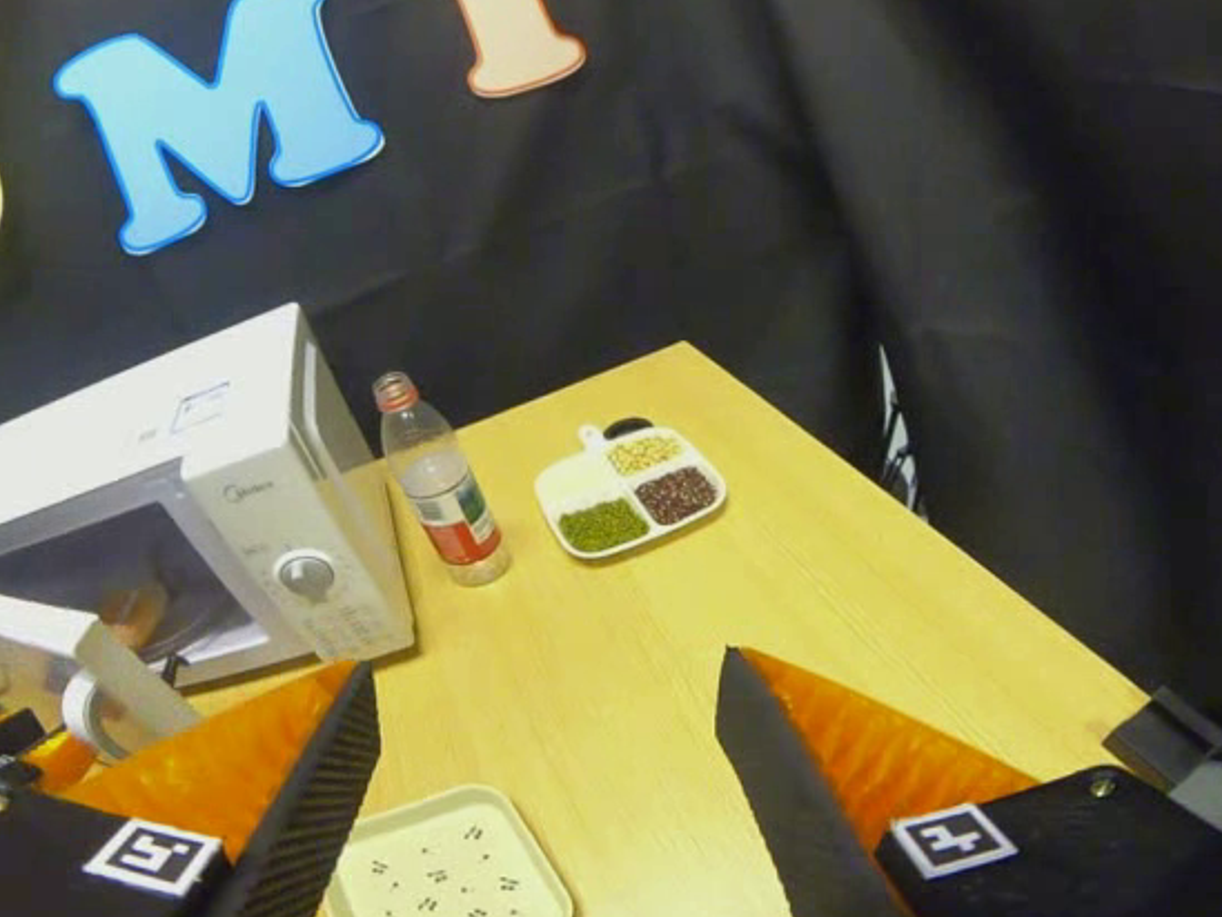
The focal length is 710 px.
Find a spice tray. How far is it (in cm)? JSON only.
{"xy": [633, 488], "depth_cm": 62.3}
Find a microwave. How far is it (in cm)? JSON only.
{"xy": [188, 488], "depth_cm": 41.9}
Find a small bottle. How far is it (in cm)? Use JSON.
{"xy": [426, 455], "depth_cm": 53.1}
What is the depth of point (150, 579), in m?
0.545
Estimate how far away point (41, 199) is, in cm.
68.6
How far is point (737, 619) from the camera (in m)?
0.474
